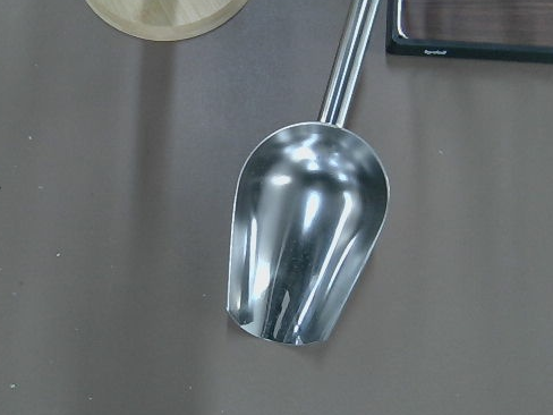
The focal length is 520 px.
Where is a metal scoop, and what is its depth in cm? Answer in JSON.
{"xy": [308, 244], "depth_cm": 34.8}
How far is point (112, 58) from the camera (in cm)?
40.3
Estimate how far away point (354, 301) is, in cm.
36.9
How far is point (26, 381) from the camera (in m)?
0.37
